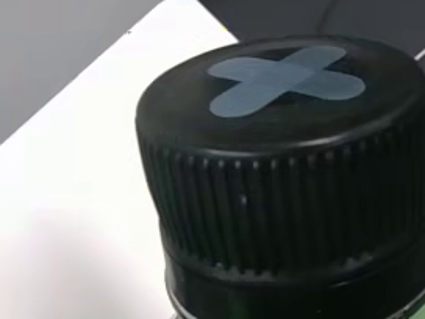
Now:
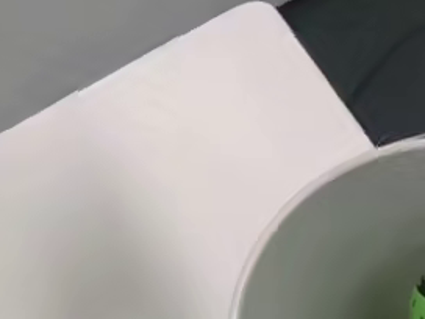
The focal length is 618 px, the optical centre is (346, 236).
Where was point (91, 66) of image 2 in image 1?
[31, 80]
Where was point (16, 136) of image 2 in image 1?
out of view
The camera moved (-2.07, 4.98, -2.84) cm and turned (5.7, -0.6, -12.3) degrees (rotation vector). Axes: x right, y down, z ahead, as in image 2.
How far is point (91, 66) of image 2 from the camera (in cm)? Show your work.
Match in image 1: (31, 80)
Lens distortion: too large to triangulate
Depth ≈ 168.4 cm
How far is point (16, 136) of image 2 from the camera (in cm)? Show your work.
Match in image 1: out of view, so can't triangulate
Depth ≈ 76.2 cm
